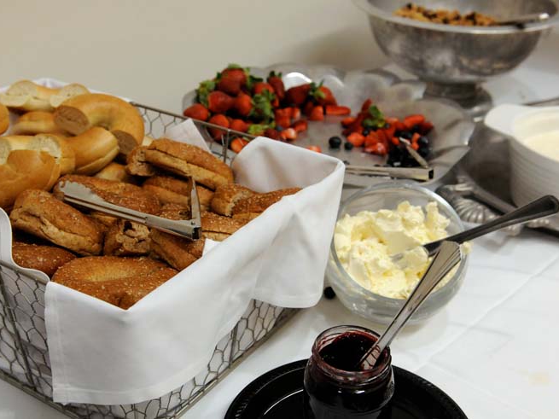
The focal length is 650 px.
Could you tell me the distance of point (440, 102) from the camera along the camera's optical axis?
4.15 feet

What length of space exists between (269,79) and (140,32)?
27 cm

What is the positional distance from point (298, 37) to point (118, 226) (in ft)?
3.52

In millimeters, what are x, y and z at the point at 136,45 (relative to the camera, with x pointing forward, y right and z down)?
(1224, -268, -306)

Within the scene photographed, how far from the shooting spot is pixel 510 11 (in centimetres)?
160

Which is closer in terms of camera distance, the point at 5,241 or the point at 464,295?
the point at 5,241

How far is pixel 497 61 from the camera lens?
1.34 m

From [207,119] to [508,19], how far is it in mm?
743

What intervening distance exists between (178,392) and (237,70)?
79 cm

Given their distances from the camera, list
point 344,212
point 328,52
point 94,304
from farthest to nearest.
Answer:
1. point 328,52
2. point 344,212
3. point 94,304

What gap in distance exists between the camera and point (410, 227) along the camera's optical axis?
853 millimetres

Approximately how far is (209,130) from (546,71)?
45.2 inches

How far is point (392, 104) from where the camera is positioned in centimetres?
135

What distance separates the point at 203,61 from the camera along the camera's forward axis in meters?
1.39

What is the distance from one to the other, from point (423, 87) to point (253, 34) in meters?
0.41

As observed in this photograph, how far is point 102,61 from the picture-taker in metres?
1.17

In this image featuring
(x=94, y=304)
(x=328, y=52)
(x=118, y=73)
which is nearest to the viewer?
(x=94, y=304)

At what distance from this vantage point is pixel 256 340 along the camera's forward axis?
0.76 m

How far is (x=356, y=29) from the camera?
183cm

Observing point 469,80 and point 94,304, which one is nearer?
point 94,304

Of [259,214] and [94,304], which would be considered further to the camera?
[259,214]

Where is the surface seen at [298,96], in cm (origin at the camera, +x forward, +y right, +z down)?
(132, 4, -23)

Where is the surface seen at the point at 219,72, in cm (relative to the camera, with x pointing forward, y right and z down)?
(141, -13, -30)
